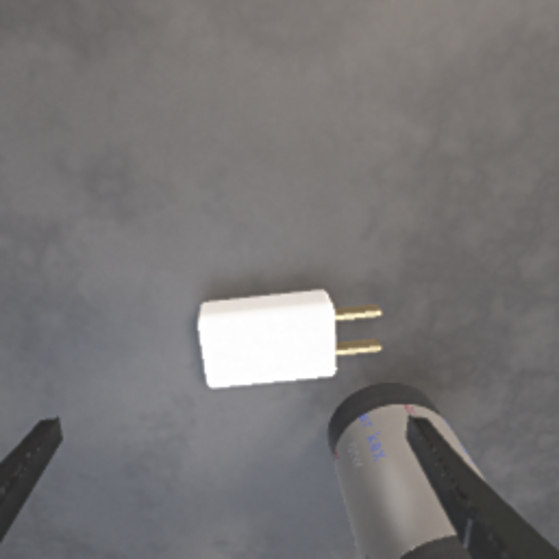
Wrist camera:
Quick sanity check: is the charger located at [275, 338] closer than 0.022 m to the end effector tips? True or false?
False.

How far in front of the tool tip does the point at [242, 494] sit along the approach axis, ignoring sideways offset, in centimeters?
Approx. 6.0 cm.

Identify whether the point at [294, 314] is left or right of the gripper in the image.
Right.

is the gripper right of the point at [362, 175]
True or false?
False.

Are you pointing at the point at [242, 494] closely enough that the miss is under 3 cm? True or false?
False.

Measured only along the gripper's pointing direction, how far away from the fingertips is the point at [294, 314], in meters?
Approx. 0.039 m.

